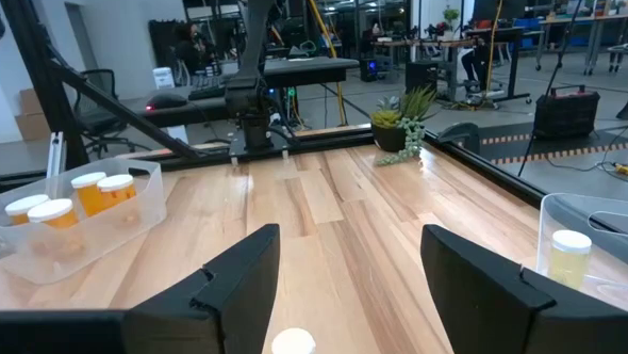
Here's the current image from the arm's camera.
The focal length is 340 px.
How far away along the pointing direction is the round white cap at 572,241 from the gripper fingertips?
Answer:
Approx. 15.1cm.
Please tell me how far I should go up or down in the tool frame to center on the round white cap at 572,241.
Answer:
Around 9.4cm down, I think.
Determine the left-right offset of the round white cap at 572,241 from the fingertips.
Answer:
Maybe 19.7cm right.
